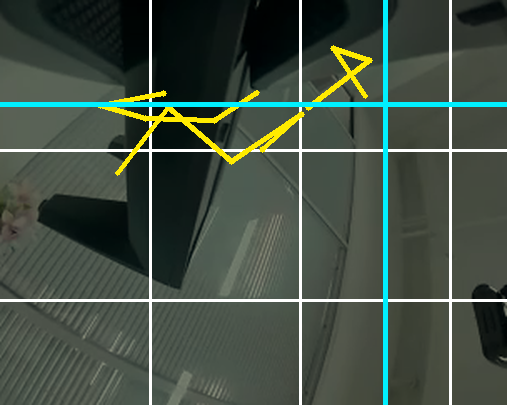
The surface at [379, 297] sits 1.8 m from the camera.
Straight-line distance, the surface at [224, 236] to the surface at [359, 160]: 1.6 m.
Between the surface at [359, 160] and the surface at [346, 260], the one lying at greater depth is the surface at [359, 160].
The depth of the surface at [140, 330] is 0.7 m.
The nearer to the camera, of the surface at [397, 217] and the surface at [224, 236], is the surface at [224, 236].
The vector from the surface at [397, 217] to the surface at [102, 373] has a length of 2.8 m.
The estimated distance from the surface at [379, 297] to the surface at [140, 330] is 1.7 m.
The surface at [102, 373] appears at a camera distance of 0.5 m.
